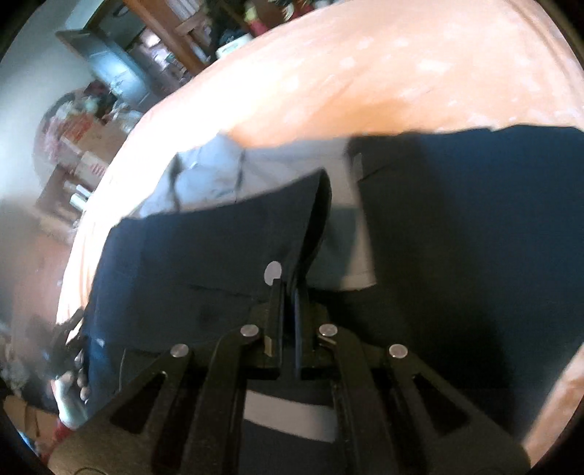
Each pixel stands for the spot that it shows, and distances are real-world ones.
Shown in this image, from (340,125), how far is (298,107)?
10.6 centimetres

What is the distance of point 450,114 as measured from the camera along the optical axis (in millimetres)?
190

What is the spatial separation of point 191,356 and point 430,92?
14.26 inches

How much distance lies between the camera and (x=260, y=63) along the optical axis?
0.57 metres

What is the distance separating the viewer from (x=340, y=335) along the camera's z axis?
0.08m

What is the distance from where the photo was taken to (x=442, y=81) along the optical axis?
21.0cm

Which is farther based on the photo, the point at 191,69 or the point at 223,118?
the point at 191,69

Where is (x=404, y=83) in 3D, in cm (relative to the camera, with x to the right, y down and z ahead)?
(17.2, -21.8, 24.4)

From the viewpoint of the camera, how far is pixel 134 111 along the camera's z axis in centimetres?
155.2

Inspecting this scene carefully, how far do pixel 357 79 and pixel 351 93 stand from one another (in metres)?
0.05

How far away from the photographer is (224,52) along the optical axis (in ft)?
3.64

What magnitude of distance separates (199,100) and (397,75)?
63.6 cm

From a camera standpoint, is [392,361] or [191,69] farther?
[191,69]

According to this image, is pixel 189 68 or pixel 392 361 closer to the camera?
pixel 392 361

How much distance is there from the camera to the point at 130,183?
0.56 metres

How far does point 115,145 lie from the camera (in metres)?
1.32

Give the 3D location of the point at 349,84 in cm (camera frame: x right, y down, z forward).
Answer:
(10.1, -24.1, 30.1)

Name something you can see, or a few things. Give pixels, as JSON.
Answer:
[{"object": "white snap button", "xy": [273, 272]}]
